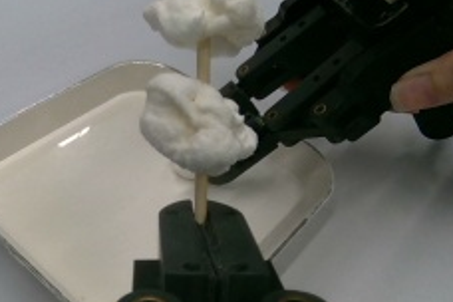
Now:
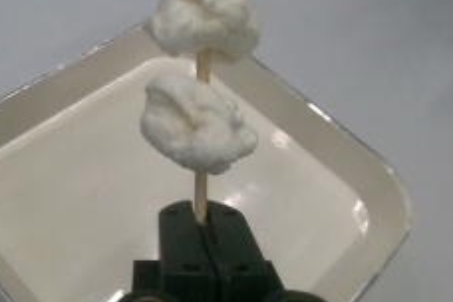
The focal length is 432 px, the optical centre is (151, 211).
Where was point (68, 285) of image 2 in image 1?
[66, 251]
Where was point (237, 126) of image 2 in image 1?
moved
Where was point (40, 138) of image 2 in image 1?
[38, 151]
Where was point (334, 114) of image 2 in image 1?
hidden
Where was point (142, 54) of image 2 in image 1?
[116, 87]
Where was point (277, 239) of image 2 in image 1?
hidden
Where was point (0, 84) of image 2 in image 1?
[4, 117]
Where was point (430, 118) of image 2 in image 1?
hidden
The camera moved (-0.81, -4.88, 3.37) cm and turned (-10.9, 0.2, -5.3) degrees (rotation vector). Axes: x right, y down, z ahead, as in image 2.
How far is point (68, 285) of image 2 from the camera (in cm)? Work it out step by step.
Match in image 1: (66, 251)
Lens distortion: small
Without the rotation = (66, 251) rotated by (10.9, -0.2, 5.3) degrees = (65, 161)
Parallax in y = 161 - 285 = -124 px
Pixels from centre = 161 - 211 = -50 px
Depth = (focal length * move down - pixels from centre * move ahead) / parallax = (432 * (-4.88) - (-50) * 3.37) / (-124) = (-2108.16 - (-168.5)) / (-124) = -1939.66 / (-124) = 15.6 cm
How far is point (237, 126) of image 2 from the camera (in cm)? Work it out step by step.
Match in image 1: it moved, so can't triangulate
Depth ≈ 8.8 cm
